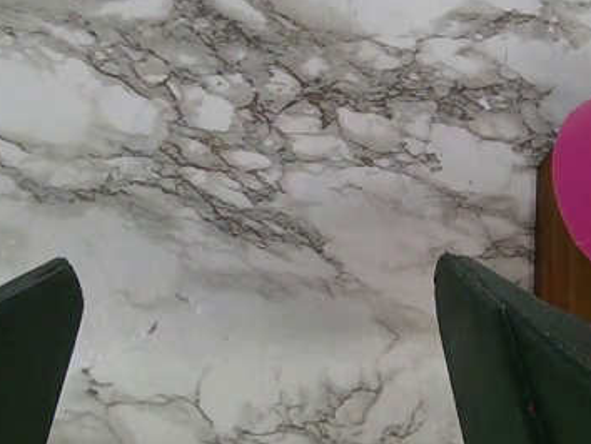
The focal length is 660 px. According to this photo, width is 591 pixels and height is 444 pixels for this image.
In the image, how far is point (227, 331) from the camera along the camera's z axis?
1.069ft

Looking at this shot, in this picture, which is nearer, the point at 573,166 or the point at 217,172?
the point at 573,166

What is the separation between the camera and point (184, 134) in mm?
343

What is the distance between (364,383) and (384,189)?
4.19 inches

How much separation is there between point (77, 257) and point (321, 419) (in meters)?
0.14

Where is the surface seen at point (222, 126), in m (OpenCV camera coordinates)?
(-0.039, -0.052, 0.351)

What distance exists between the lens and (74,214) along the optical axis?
0.32 m

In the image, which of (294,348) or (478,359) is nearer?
(478,359)

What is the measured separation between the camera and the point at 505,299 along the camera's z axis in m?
0.11

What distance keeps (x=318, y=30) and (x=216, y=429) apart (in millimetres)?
229

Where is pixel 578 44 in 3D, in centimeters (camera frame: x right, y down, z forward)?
(19.4, -12.2, 44.4)

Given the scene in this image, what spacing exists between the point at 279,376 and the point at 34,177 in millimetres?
154

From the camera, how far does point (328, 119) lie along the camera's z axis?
371 mm

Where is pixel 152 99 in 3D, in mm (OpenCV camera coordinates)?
(-76, -65, 343)

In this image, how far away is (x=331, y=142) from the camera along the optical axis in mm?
368

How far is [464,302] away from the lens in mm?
129

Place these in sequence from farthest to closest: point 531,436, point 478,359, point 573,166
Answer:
point 573,166, point 478,359, point 531,436

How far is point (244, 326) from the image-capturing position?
0.33 meters

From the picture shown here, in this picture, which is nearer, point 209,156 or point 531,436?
point 531,436

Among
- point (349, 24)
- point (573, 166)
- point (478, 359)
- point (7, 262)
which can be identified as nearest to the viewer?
point (478, 359)

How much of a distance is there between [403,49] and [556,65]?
0.374ft

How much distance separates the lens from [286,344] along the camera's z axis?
0.33 metres

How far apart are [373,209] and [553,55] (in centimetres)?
18.0
